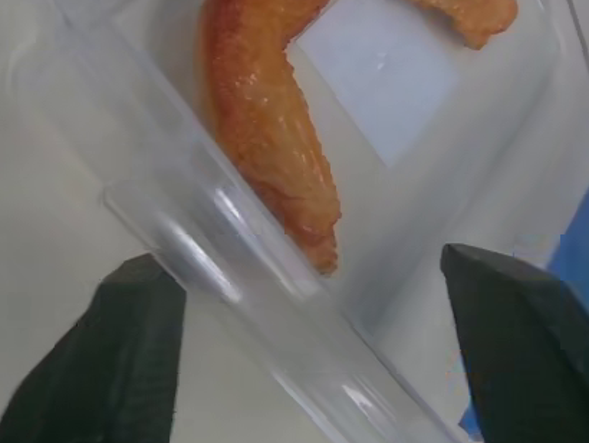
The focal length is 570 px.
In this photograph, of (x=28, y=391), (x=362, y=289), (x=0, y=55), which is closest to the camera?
(x=28, y=391)

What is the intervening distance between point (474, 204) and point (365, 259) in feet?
0.160

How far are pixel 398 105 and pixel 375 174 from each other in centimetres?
2.3

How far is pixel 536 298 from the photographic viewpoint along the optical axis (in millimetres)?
73

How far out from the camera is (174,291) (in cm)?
8.8

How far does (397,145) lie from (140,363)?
117 millimetres

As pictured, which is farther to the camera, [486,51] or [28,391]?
[486,51]

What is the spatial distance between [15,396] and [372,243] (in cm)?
11.0

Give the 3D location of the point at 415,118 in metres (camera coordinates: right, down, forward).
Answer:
(0.037, -0.031, 0.172)

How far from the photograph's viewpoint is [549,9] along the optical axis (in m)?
0.211

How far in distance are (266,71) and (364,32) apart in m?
0.055

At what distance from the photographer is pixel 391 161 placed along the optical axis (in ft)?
0.545

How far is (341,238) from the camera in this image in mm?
154

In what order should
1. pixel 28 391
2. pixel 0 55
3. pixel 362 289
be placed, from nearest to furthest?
pixel 28 391 < pixel 0 55 < pixel 362 289

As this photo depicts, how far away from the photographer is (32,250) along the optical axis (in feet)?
0.356

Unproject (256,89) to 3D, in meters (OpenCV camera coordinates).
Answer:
(-0.008, -0.027, 0.117)

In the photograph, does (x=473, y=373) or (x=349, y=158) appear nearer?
(x=473, y=373)

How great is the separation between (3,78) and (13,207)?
0.082ft

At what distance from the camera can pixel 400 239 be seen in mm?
167

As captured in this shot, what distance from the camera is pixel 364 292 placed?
0.157m

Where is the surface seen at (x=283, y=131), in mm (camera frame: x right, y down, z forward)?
(-2, -19, 120)

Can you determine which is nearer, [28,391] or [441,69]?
[28,391]

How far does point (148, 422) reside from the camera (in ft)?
0.239
